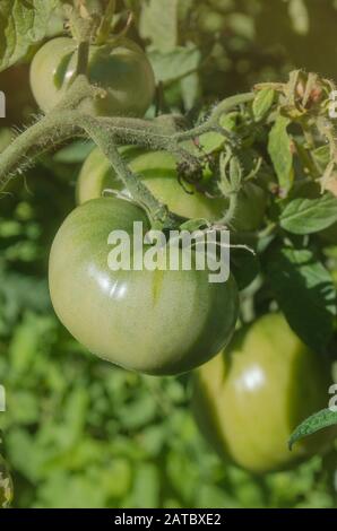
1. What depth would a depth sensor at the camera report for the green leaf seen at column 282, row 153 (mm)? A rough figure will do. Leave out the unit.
704
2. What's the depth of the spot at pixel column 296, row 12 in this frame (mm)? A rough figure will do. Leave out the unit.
942
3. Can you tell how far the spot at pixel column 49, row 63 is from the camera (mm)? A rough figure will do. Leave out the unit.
721
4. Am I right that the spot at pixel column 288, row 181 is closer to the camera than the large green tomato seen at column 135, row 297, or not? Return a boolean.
false
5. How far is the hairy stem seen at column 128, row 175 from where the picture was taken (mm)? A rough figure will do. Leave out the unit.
632
